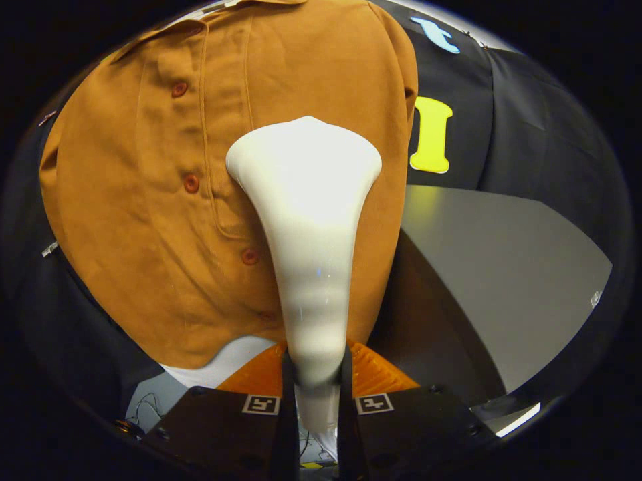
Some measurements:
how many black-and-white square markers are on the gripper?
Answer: There are two.
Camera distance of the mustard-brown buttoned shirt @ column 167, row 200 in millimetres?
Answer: 134
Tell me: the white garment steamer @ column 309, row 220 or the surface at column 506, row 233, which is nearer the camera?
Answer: white garment steamer @ column 309, row 220
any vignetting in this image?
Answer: Yes, heavy, with black corners
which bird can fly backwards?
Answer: The hummingbird
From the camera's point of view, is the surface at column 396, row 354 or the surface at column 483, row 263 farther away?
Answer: surface at column 396, row 354
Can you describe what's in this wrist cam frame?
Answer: A gripper with orange pads is holding a white flared tool by its narrow end, in front of a mustard-brown shirt. Behind it there's dark fabric with a yellow letter-like shape and a light blue one, plus a flat grey panel on the right. The corners of the frame are black from the wide lens.
